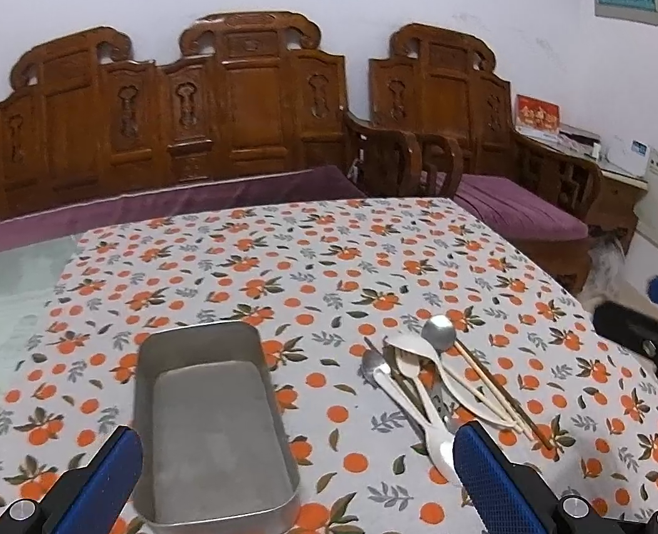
From the lens, pixel [495, 226] is about 1.06 m away.
The straight-line distance between pixel [540, 108] and pixel [495, 226] is 1.02 m.
From the viewpoint of this photo, pixel [437, 503] is 0.27 m away.
The scene depth at pixel [575, 406] is 0.36 m.
For pixel [540, 108] versus pixel [140, 115], the deeper object is pixel [540, 108].
Given pixel [317, 31] and pixel [553, 43], the farther one from the lens is pixel [553, 43].
